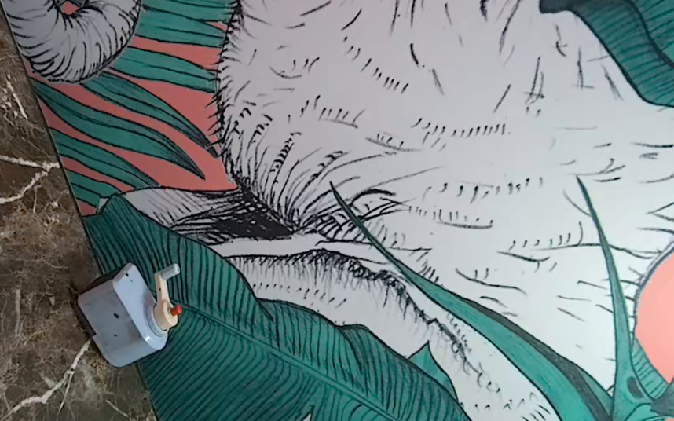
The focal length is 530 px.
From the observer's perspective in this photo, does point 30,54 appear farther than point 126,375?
Yes

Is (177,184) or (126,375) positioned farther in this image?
(177,184)

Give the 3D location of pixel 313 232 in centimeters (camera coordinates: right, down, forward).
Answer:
(-3.3, 2.5, 62.0)

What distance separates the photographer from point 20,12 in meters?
0.605

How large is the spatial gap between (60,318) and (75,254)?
0.267ft

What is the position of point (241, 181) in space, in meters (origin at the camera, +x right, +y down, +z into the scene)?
(-0.116, -0.031, 0.617)

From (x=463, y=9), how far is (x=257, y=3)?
0.683 ft

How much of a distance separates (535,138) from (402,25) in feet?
0.554

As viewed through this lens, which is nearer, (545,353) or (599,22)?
(599,22)

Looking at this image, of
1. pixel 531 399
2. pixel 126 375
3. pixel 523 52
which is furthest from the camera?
pixel 531 399

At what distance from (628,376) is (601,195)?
0.181 metres

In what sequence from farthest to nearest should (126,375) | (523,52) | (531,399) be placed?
(531,399), (523,52), (126,375)

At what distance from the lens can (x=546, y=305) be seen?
616 millimetres

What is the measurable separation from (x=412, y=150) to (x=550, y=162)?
5.11 inches

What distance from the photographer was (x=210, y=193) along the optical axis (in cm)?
62.0

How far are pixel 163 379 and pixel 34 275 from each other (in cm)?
26.1

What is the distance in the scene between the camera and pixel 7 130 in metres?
0.474

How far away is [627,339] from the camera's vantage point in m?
0.615

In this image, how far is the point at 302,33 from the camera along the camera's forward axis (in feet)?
1.950

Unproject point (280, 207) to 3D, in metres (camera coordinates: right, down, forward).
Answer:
(-0.071, -0.002, 0.618)

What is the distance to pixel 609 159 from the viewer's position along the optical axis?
1.943 ft

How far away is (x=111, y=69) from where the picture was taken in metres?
0.608

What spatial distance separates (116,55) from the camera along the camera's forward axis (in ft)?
1.990
